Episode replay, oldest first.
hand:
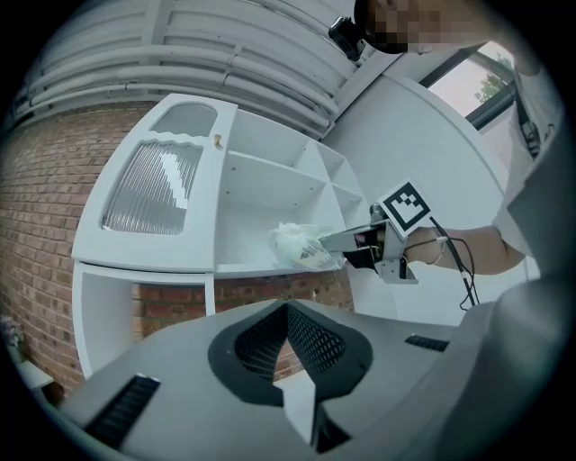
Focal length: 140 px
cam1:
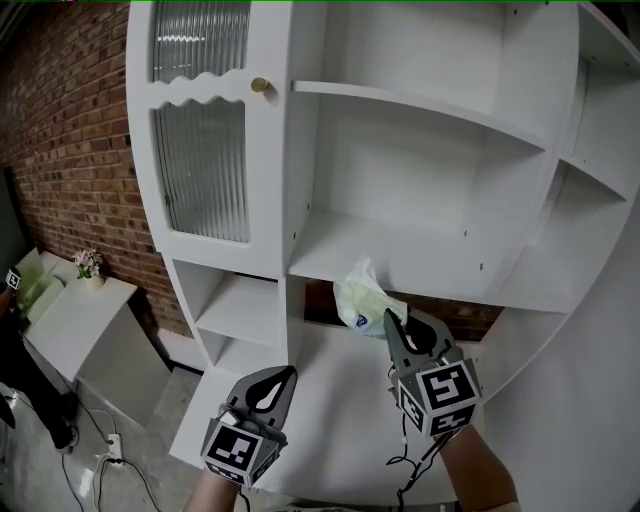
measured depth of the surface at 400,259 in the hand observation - 16.7 cm
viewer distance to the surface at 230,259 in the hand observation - 47.1 cm
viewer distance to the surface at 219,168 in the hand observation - 28.5 cm
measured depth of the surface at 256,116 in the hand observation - 48.8 cm
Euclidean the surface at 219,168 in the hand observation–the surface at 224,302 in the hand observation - 46.4 cm
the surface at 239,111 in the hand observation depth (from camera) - 45.1 cm
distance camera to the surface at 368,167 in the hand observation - 94.0 cm
